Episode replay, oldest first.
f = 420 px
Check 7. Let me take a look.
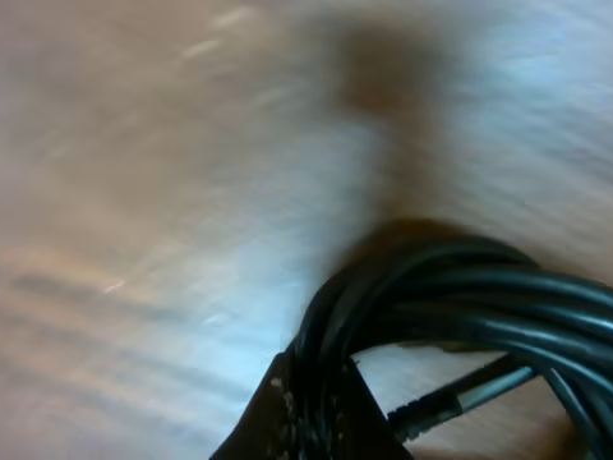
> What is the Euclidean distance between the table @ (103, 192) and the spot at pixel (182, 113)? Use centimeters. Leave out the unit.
3.4
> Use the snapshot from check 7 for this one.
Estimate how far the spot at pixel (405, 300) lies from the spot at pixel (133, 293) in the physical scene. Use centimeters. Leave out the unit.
8.0
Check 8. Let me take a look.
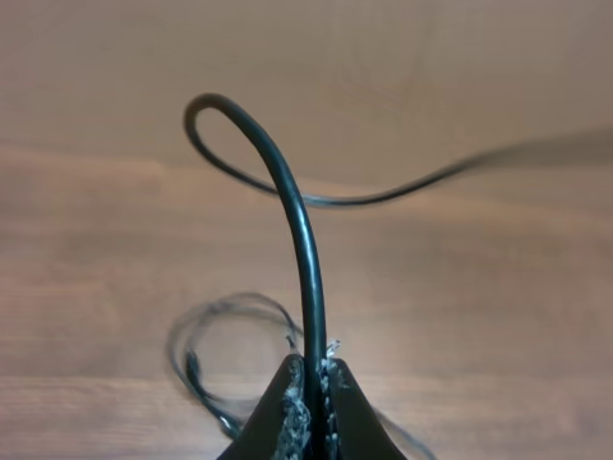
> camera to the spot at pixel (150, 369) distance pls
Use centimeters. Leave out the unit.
46.6
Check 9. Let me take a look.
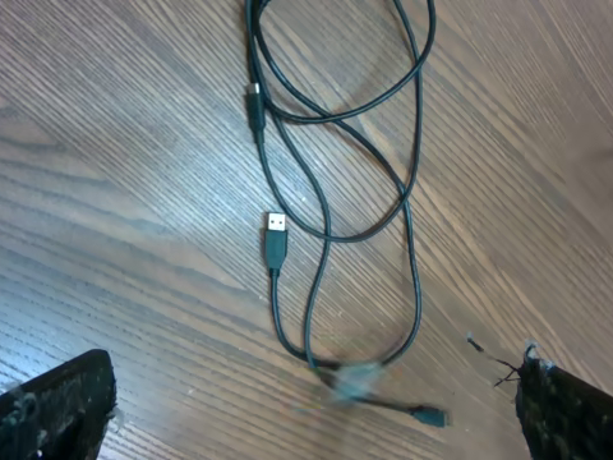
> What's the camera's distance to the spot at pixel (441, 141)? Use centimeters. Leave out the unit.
35.7
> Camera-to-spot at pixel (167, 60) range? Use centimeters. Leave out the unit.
27.4
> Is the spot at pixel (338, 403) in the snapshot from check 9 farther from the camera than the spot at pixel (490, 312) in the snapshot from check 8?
no
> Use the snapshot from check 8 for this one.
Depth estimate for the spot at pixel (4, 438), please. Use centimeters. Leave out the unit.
39.8
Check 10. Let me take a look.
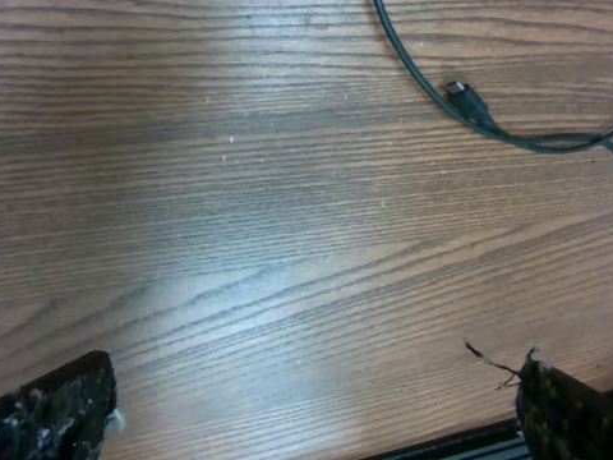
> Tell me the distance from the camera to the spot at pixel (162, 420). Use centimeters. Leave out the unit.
28.9
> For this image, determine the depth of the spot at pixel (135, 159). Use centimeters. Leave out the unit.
21.3
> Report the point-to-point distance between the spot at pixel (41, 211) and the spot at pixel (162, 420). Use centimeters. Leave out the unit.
16.4
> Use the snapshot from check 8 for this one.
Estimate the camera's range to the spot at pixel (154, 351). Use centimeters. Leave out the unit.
47.9
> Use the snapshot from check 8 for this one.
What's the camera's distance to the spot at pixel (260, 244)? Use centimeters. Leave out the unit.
61.7
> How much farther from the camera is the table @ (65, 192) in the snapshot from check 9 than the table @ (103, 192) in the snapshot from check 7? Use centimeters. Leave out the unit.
14.3
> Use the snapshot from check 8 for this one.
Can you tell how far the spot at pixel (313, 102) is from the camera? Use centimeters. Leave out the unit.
64.9
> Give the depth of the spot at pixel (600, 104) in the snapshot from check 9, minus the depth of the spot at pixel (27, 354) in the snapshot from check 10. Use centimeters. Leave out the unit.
18.0
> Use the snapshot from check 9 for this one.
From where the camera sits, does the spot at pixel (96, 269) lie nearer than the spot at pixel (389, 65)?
yes
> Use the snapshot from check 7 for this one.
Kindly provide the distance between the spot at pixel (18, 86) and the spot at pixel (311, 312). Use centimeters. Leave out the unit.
10.1
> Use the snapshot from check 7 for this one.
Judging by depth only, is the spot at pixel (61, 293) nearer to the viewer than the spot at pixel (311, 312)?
no
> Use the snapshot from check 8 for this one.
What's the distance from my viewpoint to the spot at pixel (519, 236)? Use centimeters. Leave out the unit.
74.4
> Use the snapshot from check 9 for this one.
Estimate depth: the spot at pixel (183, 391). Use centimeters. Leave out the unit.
30.0
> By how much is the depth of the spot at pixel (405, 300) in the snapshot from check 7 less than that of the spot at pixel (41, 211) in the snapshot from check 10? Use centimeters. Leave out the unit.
11.5
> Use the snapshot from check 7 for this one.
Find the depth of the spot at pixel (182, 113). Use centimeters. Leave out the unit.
10.7
